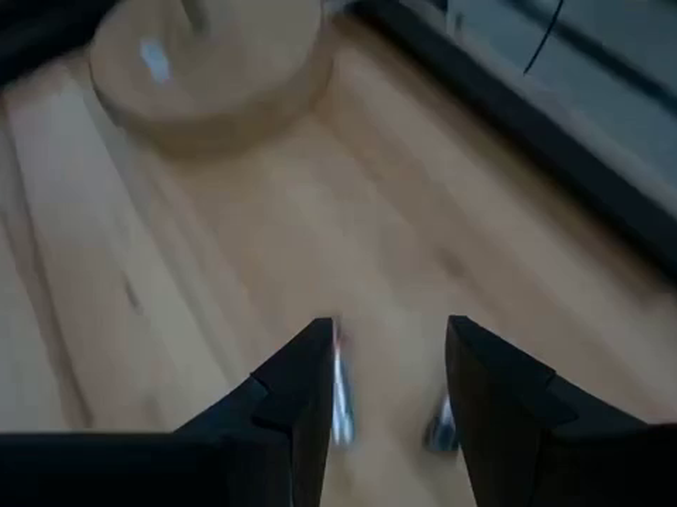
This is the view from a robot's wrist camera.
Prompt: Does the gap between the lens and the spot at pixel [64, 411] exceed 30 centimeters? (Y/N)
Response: N.

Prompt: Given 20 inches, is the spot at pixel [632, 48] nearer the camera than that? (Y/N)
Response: N.

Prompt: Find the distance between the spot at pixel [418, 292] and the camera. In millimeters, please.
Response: In camera coordinates, the spot at pixel [418, 292] has a depth of 212 millimeters.

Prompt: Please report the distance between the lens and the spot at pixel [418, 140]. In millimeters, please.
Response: The estimated depth of the spot at pixel [418, 140] from the camera is 252 millimeters.

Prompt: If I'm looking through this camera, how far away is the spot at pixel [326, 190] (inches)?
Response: The distance from the camera to the spot at pixel [326, 190] is 9.6 inches.

